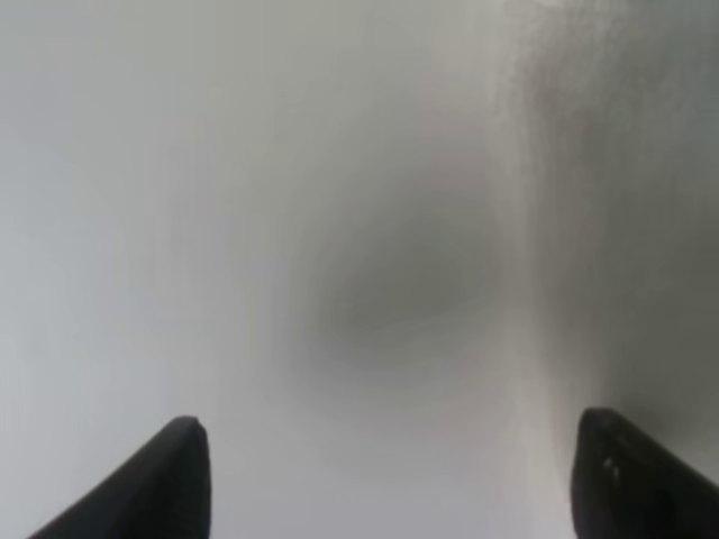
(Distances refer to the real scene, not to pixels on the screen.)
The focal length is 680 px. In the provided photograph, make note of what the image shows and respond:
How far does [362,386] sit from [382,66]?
6.8cm

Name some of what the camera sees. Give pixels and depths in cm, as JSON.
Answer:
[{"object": "towel", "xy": [612, 224], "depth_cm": 12.5}]

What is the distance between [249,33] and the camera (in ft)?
0.45

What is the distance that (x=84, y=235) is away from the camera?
0.14 metres

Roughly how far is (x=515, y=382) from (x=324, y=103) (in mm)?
71

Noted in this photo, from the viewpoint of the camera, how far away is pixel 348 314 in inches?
5.80

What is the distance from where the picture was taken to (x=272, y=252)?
0.15m

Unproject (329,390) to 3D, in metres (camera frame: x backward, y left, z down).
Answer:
(-0.152, 0.006, 0.028)

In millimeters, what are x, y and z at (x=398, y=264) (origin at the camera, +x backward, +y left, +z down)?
(-143, -8, 0)

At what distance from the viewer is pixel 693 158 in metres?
0.12

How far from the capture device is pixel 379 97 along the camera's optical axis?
5.47 inches

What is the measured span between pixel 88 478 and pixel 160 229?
0.194ft

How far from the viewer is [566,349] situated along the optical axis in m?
0.14

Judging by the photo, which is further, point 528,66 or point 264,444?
point 264,444

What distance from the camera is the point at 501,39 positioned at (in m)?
0.12

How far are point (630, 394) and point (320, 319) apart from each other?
2.51 inches
